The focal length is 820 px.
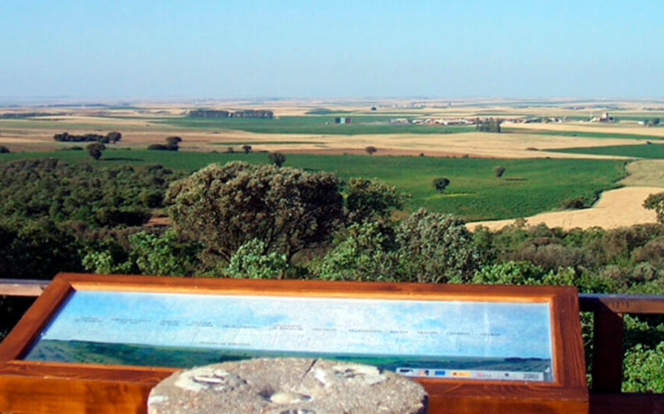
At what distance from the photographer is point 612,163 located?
7712 cm

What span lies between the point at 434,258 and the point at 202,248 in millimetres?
9845

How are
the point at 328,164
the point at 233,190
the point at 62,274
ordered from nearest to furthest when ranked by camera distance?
the point at 62,274 < the point at 233,190 < the point at 328,164

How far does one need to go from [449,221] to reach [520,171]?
5674 centimetres

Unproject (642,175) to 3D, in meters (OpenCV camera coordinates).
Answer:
(24.55, -2.46, 63.96)

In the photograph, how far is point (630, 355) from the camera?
7235 mm

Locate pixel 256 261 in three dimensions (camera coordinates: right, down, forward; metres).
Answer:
(-0.92, 0.66, 9.93)

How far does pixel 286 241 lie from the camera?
2490cm

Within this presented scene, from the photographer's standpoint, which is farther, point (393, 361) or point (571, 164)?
point (571, 164)

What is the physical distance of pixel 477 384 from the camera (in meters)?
2.48

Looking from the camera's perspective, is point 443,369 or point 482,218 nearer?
point 443,369

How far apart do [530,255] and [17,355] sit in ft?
58.6

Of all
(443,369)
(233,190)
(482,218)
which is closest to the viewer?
(443,369)

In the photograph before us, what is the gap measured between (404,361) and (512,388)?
37 cm

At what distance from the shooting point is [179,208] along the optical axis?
81.6 feet

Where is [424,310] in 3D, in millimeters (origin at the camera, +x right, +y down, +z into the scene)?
(332, 372, 2910)

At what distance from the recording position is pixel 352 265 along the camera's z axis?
1072 cm

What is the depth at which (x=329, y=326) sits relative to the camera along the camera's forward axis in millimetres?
2819

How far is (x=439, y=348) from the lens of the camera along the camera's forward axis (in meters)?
2.69

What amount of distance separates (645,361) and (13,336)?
5265 millimetres

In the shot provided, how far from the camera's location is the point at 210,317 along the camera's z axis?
2955 millimetres

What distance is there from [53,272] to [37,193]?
2595 cm

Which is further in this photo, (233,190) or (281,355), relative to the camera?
(233,190)
